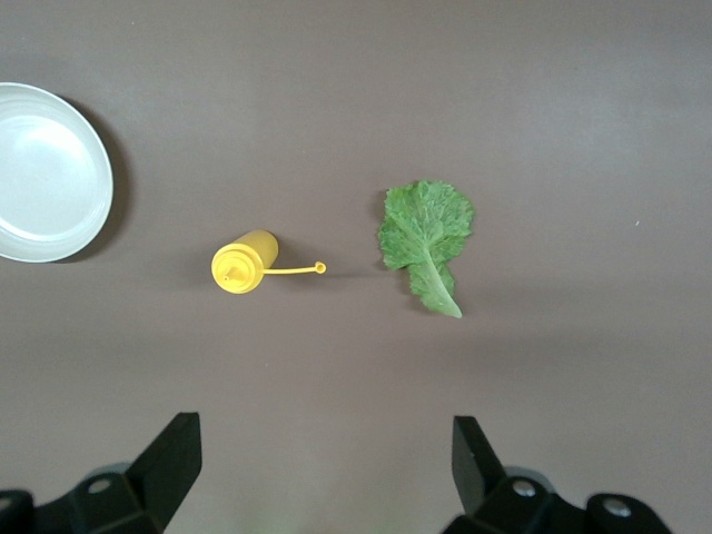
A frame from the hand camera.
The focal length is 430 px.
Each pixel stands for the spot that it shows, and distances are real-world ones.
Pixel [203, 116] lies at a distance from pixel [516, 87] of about 37.3 cm.
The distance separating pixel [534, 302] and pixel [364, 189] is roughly 26.7 cm.
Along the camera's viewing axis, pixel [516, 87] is 51.0 cm out.
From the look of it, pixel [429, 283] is 52.5 cm from the camera.
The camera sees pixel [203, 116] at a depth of 50.3 cm.
